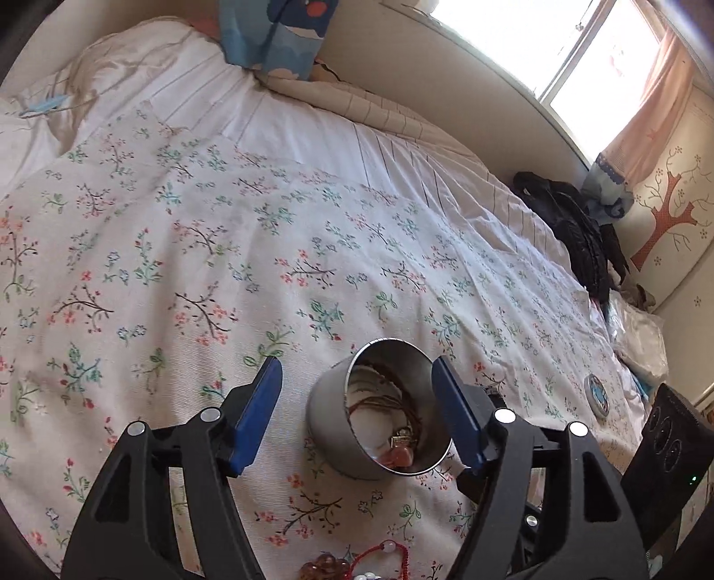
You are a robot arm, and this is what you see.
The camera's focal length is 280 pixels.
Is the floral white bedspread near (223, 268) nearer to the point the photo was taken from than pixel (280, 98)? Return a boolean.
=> True
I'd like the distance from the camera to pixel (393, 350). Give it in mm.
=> It's 202 millimetres away.
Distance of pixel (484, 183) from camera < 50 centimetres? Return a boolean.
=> False
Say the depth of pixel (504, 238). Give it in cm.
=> I'd say 57.8 centimetres.
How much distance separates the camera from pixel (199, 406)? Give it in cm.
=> Pixel (199, 406) sits about 13.6 centimetres away.
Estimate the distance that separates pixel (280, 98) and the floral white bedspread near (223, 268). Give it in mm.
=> I get 577 millimetres.
